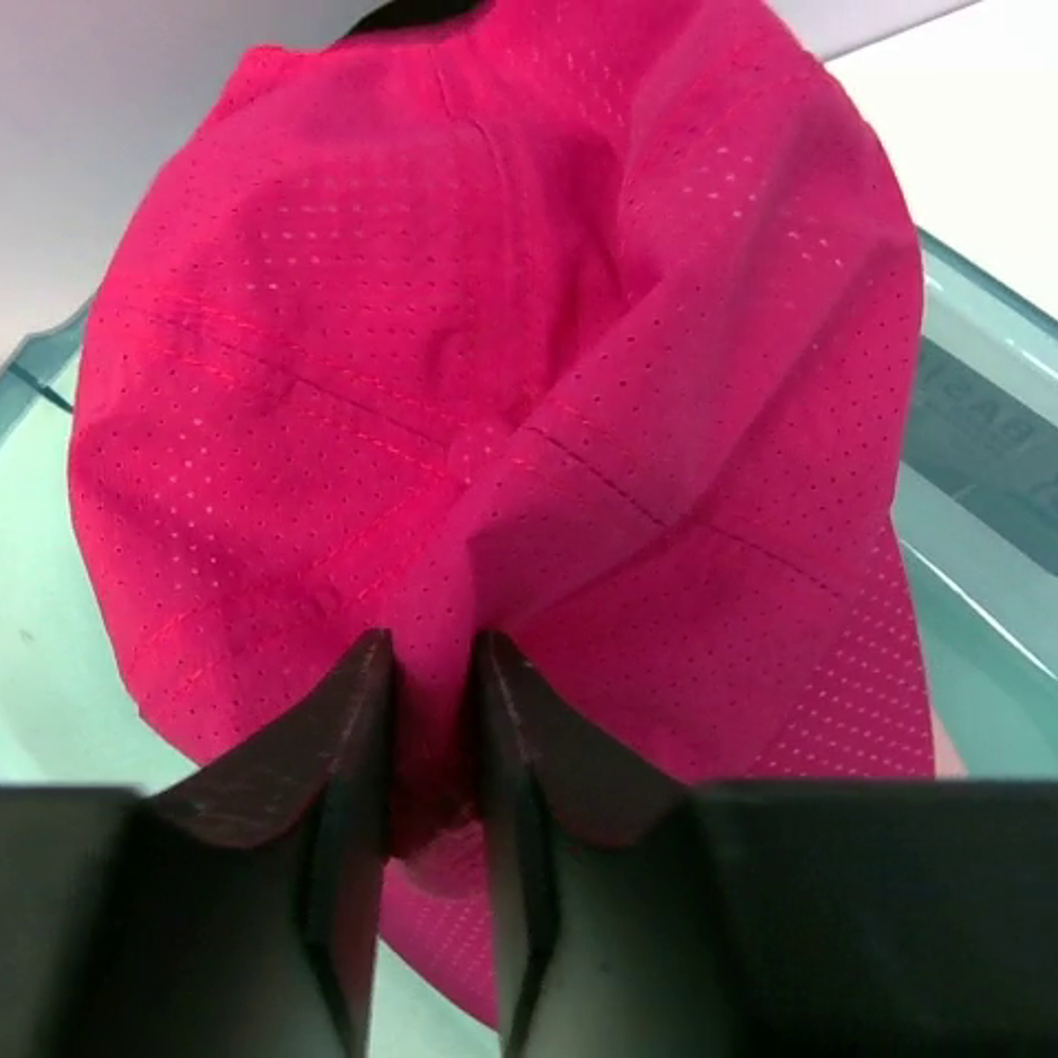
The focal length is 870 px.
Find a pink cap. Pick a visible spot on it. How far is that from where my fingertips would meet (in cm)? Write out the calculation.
Where the fingertips would meet: pixel (419, 635), depth ≈ 14.9 cm
Pink cap: pixel (508, 320), depth ≈ 16.0 cm
Forward = object depth - fingertip depth = 16.0 - 14.9 = 1.1 cm
Right of the fingertips ≈ 1.6 cm
Down from the fingertips ≈ -5.6 cm
Total distance = √(forward² + right² + down²) = √(1.1² + 1.6² + (-5.6)²) = 5.9 cm
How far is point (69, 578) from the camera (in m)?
0.296
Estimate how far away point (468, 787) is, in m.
0.126
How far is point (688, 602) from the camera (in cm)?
15.6
